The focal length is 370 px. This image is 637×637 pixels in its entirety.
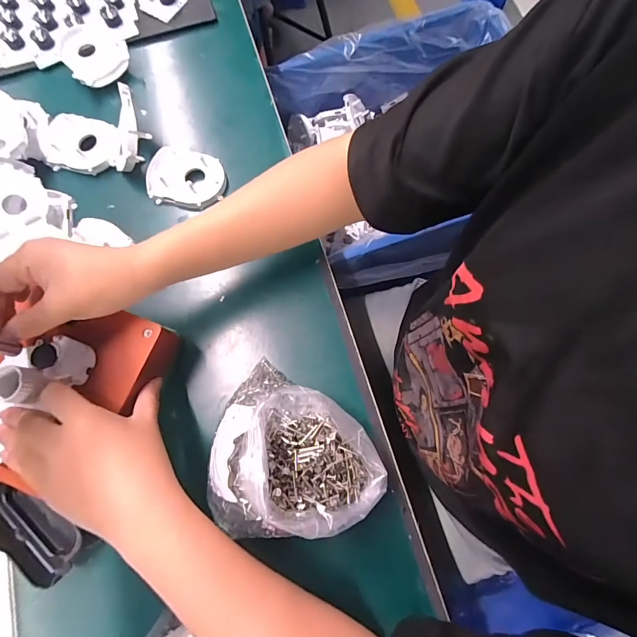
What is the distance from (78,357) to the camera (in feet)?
0.98

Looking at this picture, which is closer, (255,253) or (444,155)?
(444,155)

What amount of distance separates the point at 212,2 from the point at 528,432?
0.61m

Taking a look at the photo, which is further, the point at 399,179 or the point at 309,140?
the point at 309,140

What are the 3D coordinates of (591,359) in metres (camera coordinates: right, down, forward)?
(0.141, 0.021, 0.193)

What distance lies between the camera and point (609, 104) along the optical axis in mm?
179

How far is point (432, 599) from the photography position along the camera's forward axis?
312mm

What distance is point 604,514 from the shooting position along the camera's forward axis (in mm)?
178

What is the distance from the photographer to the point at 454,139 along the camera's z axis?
0.26 m

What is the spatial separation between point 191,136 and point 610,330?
0.44m

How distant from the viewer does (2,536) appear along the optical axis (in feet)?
1.03

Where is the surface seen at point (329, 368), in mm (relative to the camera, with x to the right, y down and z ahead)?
(10, 48, 364)

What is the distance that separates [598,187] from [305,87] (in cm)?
64.8

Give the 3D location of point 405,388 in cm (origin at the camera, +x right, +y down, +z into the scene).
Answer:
(10.0, 8.0, 42.7)

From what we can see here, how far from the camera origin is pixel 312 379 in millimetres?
362

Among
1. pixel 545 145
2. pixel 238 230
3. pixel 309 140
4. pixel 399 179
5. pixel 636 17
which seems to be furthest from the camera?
pixel 309 140

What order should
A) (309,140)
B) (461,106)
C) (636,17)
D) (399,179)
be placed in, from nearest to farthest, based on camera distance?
(636,17)
(461,106)
(399,179)
(309,140)

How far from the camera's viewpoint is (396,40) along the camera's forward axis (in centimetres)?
67.4

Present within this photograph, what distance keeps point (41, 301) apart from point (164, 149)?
0.24 metres

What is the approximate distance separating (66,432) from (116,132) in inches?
13.70

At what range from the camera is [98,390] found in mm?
296

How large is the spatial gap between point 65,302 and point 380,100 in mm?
755

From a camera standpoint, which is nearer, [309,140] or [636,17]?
[636,17]
